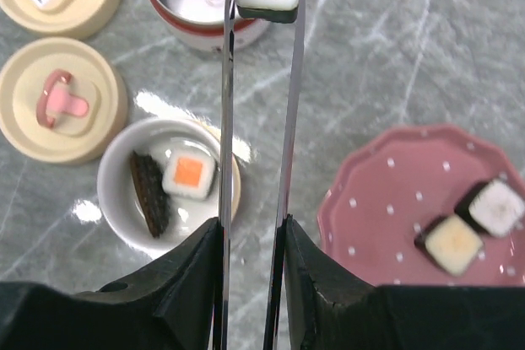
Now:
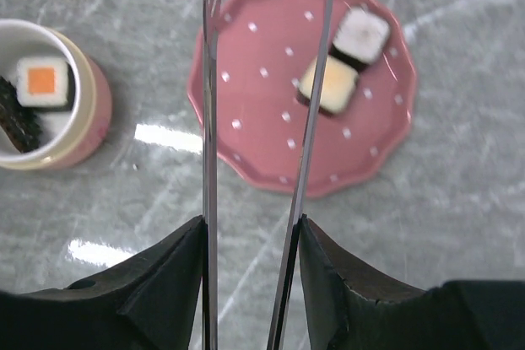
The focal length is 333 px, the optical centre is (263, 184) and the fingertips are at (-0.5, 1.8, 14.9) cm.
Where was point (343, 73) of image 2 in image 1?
[470, 240]
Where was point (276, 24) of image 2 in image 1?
[413, 167]
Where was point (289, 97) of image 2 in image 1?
[408, 240]
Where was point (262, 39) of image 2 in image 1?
[396, 177]
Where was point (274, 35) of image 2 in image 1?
[409, 176]
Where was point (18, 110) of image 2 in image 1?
[159, 195]
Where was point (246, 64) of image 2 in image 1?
[376, 197]
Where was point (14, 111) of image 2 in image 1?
[157, 195]
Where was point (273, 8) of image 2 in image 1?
[414, 150]
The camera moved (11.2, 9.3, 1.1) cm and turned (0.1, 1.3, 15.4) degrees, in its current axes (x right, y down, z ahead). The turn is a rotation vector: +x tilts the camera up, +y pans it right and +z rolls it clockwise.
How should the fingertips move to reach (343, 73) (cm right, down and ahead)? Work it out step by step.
Same point in image 1: (470, 240)
Lens distortion: small
Without the rotation = (470, 240) rotated by (-0.1, -1.3, -15.4) degrees = (467, 185)
Shift in x = 467 − 343 = 124 px
Pixels from centre = 467 − 263 = 204 px
Depth = (focal length × move right − pixels from centre × move ahead) / shift = (333 × 11.2 − 204 × 1.1) / 124 = (3729.6 − 224.4) / 124 = 3505.2 / 124 = 28.3 cm
Right of the camera = (x − centre x) × depth / focal length = (343 − 263) × 28.3 / 333 = 6.8 cm
Down from the camera = (y − centre y) × depth / focal length = (73 − 184) × 28.3 / 333 = -9.4 cm
From the fingertips = (right, down, depth) − fingertips = (6.8, -9.4, 28.3) − (-0.5, 1.8, 14.9) = (7.3, -11.2, 13.4) cm
Between the fingers? no
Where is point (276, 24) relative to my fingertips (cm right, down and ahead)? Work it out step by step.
Same point in image 1: (413, 167)
Lens distortion: small
Without the rotation = (413, 167) rotated by (-0.1, -1.3, -15.4) degrees = (394, 130)
Shift in x = 394 − 276 = 118 px
Pixels from centre = 394 − 263 = 131 px
Depth = (focal length × move right − pixels from centre × move ahead) / shift = (333 × 11.2 − 131 × 1.1) / 118 = (3729.6 − 144.1) / 118 = 3585.5 / 118 = 30.4 cm
Right of the camera = (x − centre x) × depth / focal length = (276 − 263) × 30.4 / 333 = 1.2 cm
Down from the camera = (y − centre y) × depth / focal length = (24 − 184) × 30.4 / 333 = -14.6 cm
From the fingertips = (right, down, depth) − fingertips = (1.2, -14.6, 30.4) − (-0.5, 1.8, 14.9) = (1.7, -16.4, 15.5) cm
Between the fingers? no
